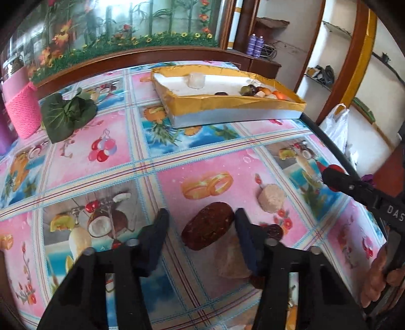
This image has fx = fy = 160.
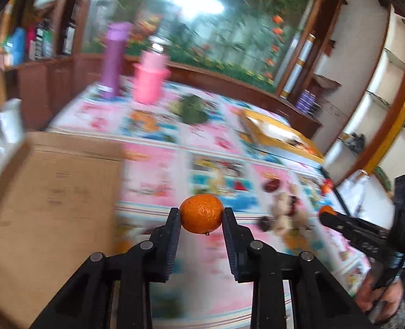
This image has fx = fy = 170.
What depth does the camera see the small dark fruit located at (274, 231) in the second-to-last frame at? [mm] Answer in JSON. {"result_mm": 116}
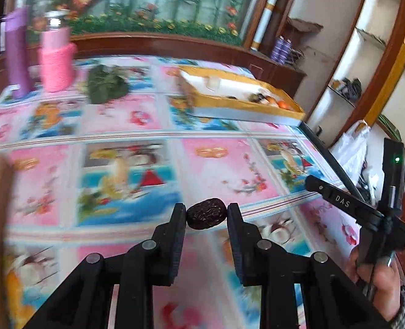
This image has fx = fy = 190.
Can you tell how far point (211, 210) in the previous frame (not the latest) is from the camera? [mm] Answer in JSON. {"result_mm": 116}
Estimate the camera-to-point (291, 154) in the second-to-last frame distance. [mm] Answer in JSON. {"result_mm": 446}
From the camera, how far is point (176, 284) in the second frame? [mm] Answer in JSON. {"result_mm": 154}
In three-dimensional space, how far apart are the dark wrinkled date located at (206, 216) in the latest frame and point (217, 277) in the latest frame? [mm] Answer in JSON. {"result_mm": 90}
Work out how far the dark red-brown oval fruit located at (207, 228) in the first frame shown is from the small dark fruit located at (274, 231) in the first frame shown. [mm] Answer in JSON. {"result_mm": 60}
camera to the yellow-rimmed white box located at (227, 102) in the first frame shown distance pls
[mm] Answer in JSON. {"result_mm": 189}
